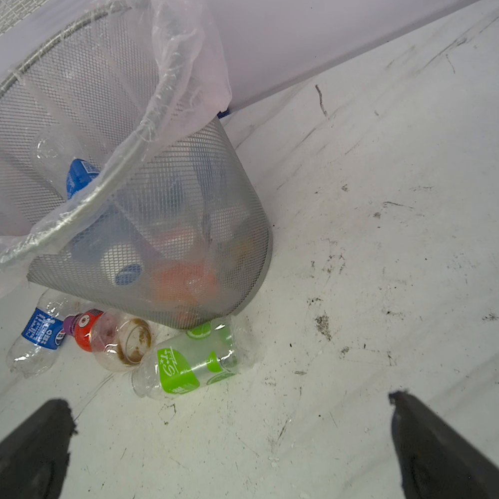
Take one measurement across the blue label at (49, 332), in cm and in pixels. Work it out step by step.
Actual size: about 5.6 cm
Edges: (28, 321), (62, 339)
Size in pixels = sqrt((62 - 28)^2 + (339 - 321)^2) = 38 px
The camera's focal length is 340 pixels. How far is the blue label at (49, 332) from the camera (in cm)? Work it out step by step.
Depth = focal length * actual size / size in pixels = 340 * 5.6 / 38 = 50.1 cm
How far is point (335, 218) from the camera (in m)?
0.43
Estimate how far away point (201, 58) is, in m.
0.24
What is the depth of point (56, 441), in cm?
8.9
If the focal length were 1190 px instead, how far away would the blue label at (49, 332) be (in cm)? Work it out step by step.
Depth = focal length * actual size / size in pixels = 1190 * 5.6 / 38 = 175.4 cm
